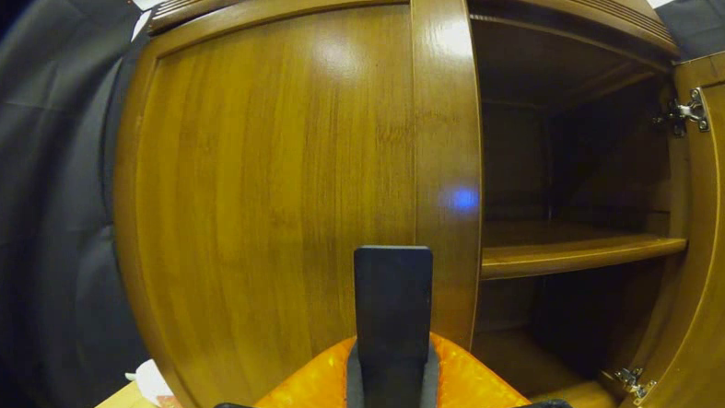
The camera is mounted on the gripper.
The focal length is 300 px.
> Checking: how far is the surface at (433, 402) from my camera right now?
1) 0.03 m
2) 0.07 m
2
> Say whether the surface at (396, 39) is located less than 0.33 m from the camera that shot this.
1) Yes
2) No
1
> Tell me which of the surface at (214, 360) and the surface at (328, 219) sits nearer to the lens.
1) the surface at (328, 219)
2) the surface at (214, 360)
1
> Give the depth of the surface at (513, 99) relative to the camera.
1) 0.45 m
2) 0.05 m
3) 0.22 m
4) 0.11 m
1
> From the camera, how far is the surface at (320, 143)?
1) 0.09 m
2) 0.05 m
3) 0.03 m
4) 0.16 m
4
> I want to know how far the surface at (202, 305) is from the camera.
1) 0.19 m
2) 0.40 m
1
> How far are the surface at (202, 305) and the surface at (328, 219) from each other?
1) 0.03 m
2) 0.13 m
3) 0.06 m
2
